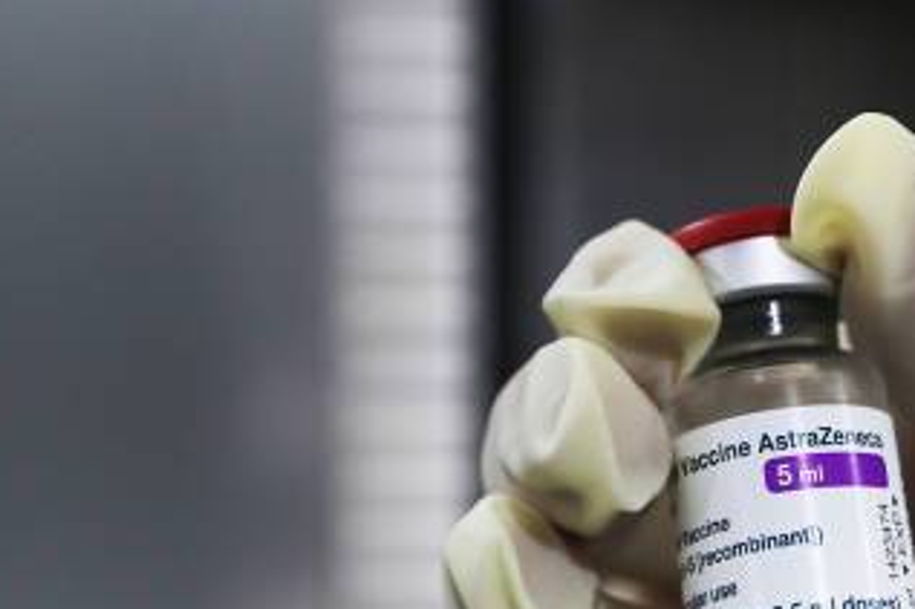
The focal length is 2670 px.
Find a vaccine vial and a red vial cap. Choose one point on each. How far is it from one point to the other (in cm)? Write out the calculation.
Vaccine vial: pixel (789, 494), depth ~ 26.5 cm
Red vial cap: pixel (734, 226), depth ~ 27.4 cm
Offset across the image ~ 2.8 cm
Depth offset = 27.4 - 26.5 = 0.9 cm
Straight-line distance = sqrt(offset across the image**2 + depth offset**2) = sqrt(2.8**2 + 0.9**2) = 2.9 cm
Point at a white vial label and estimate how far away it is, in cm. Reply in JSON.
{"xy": [795, 535], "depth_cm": 26.4}
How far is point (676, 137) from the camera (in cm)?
38.8
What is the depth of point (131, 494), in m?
0.360
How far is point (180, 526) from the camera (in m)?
0.365
